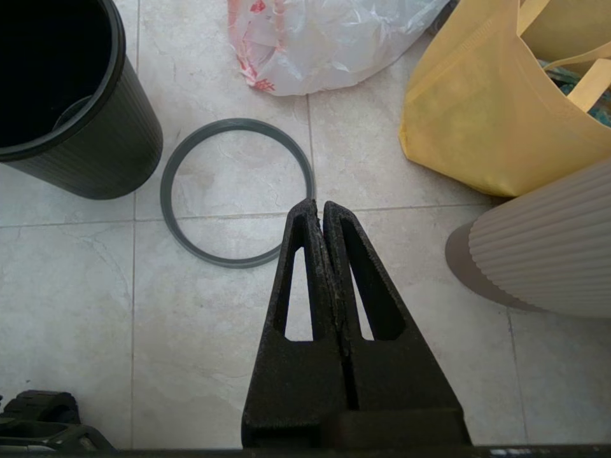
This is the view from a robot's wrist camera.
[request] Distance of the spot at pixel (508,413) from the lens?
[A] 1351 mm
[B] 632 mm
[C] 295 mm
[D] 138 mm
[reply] [B] 632 mm
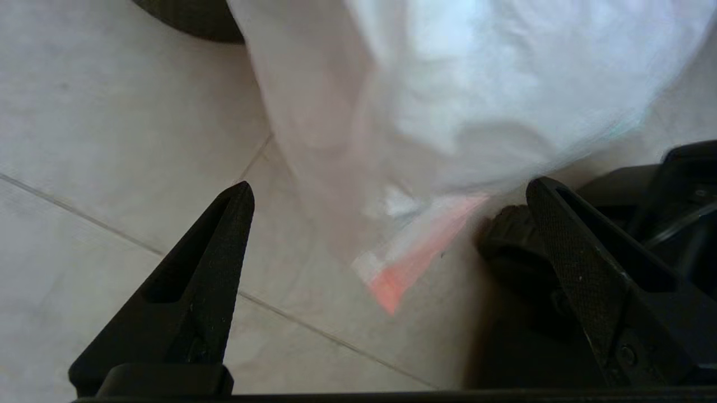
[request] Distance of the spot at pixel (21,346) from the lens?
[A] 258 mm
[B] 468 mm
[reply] [A] 258 mm
